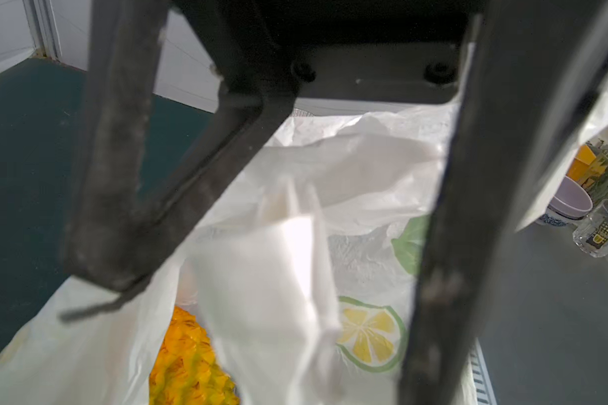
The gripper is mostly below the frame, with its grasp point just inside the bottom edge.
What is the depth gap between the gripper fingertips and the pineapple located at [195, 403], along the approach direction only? Looks like 9.5 cm.
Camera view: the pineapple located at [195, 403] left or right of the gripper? Should be left.
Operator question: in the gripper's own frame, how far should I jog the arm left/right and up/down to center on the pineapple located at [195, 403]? It's 7.8 cm to the left and 13.6 cm down.
